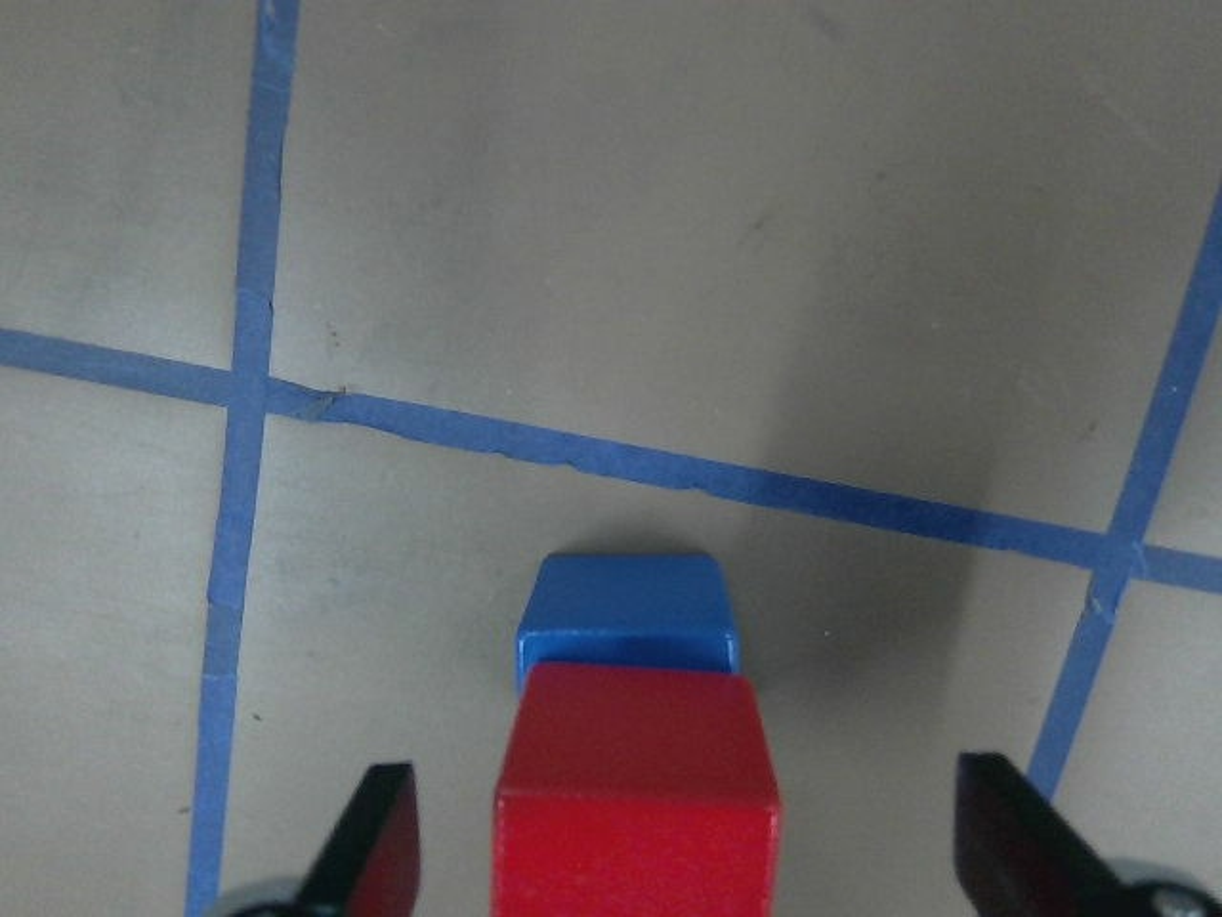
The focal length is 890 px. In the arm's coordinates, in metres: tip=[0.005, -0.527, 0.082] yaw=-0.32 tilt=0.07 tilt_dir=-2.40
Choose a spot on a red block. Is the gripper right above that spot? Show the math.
Red block: pixel (638, 801)
Spot straight below the gripper: (680, 778)
Offset right in the picture ≈ -0.008 m
Offset up in the picture ≈ 0.001 m
Picture right, in the arm's axes = (cos(yaw), sin(yaw)) = (cos(-0.32), sin(-0.32)) = (0.949, -0.315)
Picture up, in the arm's axes = (-sin(yaw), cos(yaw)) = (0.315, 0.949)
Move = offset right × picture right + offset up × picture up = -0.008 × (0.949, -0.315) + 0.001 × (0.315, 0.949) = (-0.007, 0.003) m
Target = tip + move = (0.005, -0.527) + (-0.007, 0.003) = (-0.002, -0.524) m
Length of the move = √((-0.007)² + 0.003²) = 0.008 m
Lined up (within 0.02 m)? 0.008 < 0.02, so yes
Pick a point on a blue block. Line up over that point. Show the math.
Blue block: pixel (613, 610)
Spot straight below the gripper: (680, 778)
Offset right in the picture ≈ -0.013 m
Offset up in the picture ≈ 0.014 m
Picture right, in the arm's axes = (cos(yaw), sin(yaw)) = (cos(-0.32), sin(-0.32)) = (0.949, -0.315)
Picture up, in the arm's axes = (-sin(yaw), cos(yaw)) = (0.315, 0.949)
Move = offset right × picture right + offset up × picture up = -0.013 × (0.949, -0.315) + 0.014 × (0.315, 0.949) = (-0.008, 0.017) m
Target = tip + move = (0.005, -0.527) + (-0.008, 0.017) = (-0.003, -0.510) m
Length of the move = √((-0.008)² + 0.017²) = 0.019 m
Lined up already (within 0.02 m)? 0.019 < 0.02, so yes
